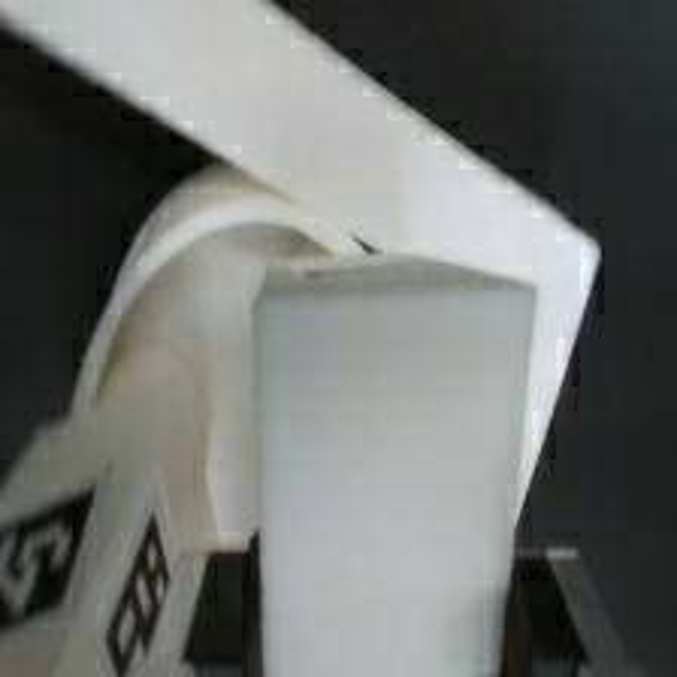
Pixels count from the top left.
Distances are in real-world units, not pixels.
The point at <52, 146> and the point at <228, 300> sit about 0.051m from each other.
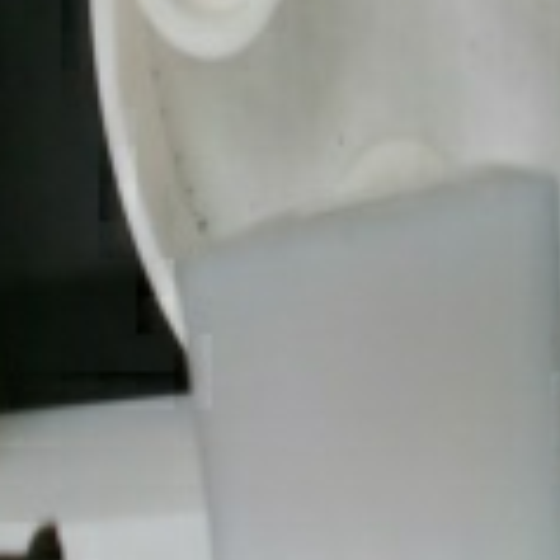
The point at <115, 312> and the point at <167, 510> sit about 0.036m from each other.
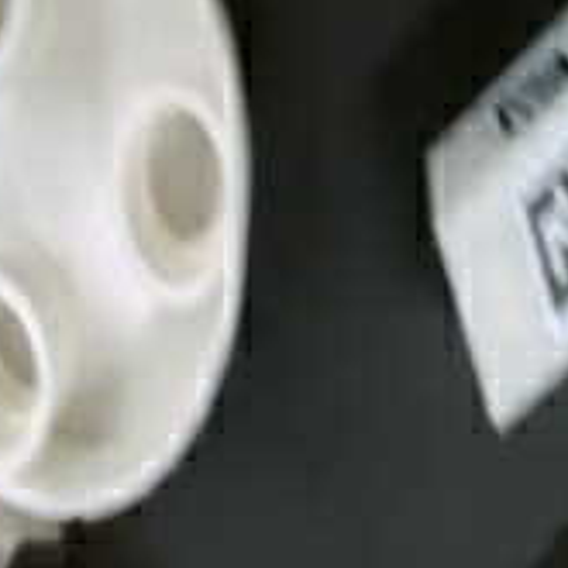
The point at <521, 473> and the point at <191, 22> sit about 0.139m from each other.
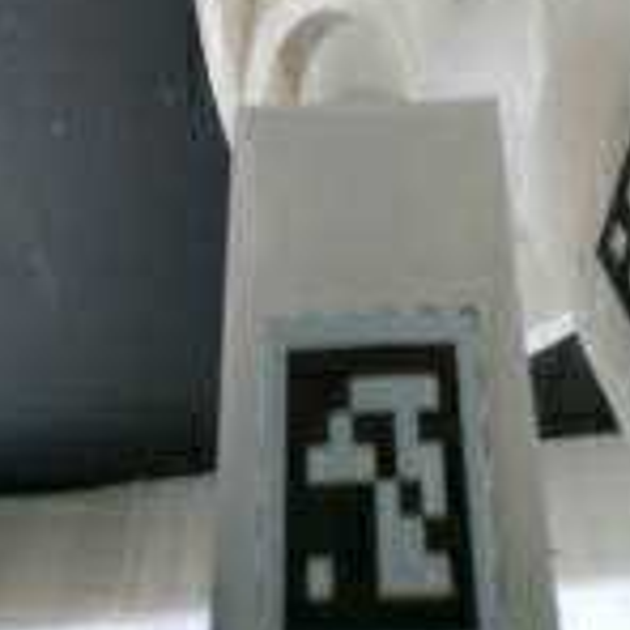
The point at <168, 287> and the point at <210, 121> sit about 0.031m from each other.
